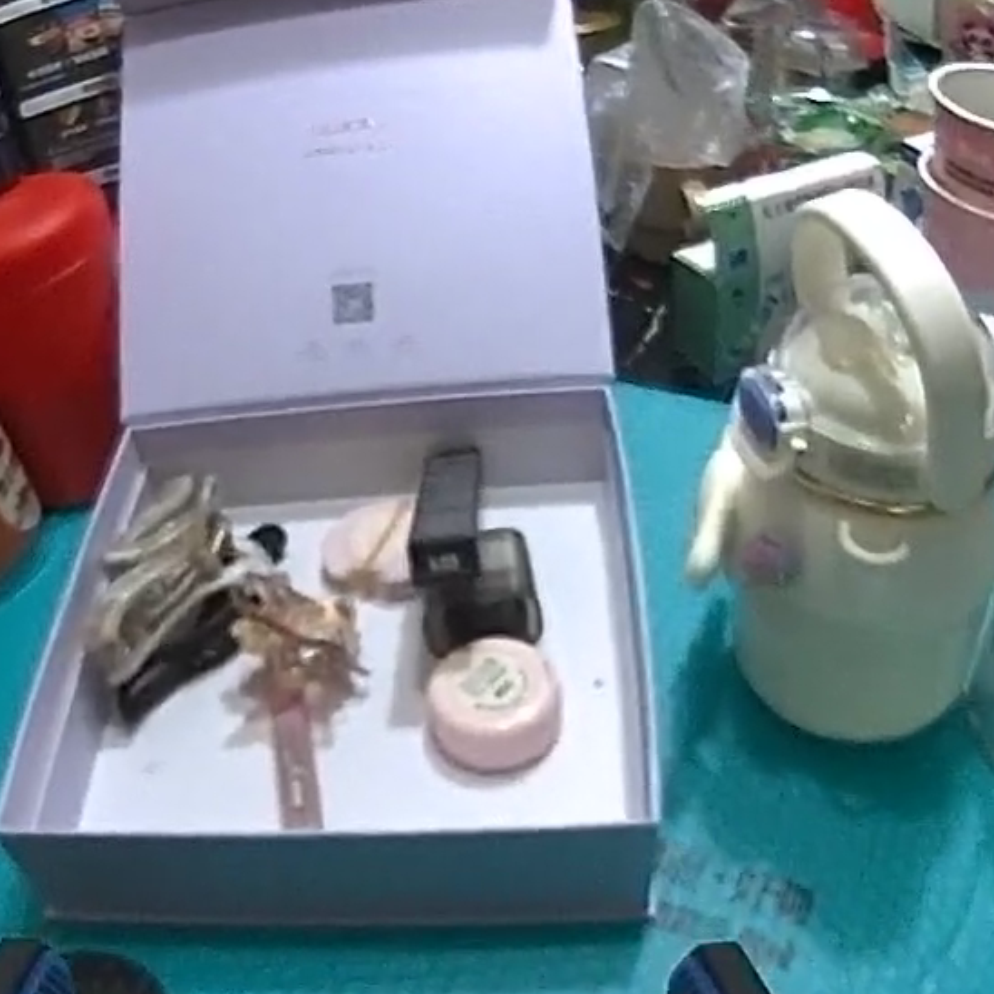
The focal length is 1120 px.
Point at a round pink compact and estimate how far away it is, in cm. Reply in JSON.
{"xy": [499, 710], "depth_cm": 40.0}
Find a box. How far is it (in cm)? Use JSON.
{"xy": [358, 178], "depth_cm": 47.4}
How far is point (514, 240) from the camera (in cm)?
46.4
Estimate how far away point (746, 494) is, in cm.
34.8
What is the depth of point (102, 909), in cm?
38.8
